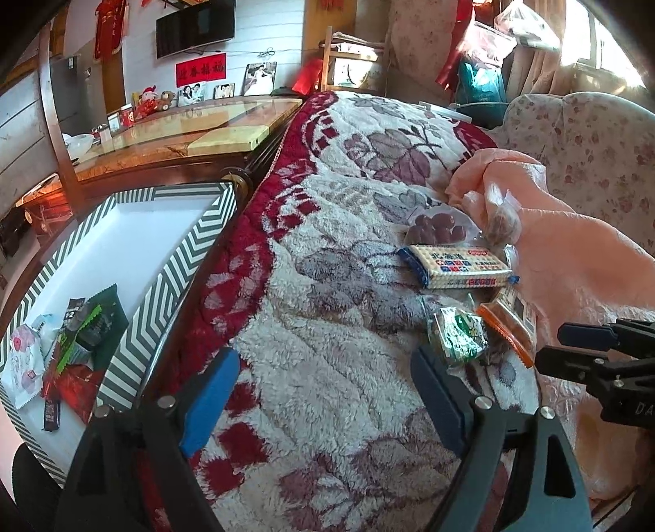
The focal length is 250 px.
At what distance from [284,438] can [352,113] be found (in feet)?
1.83

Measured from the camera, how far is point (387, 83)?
1062 millimetres

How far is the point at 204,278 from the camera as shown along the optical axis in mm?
228

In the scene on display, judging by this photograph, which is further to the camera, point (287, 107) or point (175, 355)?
point (287, 107)

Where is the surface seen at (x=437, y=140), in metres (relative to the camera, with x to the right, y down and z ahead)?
(0.237, -0.297, 0.426)

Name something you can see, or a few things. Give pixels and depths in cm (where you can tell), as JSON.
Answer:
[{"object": "glass-topped wooden table", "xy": [184, 131]}, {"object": "green pack", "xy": [458, 335], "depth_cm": 16.6}, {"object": "striped tray", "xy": [163, 286], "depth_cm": 16.0}, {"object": "floral sofa", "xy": [573, 143]}]

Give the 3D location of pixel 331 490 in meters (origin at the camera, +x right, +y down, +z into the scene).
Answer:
(0.004, 0.125, 0.114)

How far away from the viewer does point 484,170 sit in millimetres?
359

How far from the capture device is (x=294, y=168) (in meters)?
0.42

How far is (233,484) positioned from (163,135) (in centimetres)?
89.7

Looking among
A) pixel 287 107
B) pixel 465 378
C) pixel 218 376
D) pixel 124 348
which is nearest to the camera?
pixel 218 376

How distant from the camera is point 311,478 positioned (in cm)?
11.9

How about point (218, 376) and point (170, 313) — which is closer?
point (218, 376)

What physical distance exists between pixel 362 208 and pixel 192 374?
0.27m

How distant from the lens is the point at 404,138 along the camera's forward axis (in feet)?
1.38

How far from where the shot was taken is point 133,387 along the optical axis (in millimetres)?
123

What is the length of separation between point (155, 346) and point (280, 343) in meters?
0.10

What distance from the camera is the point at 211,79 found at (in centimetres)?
135.4
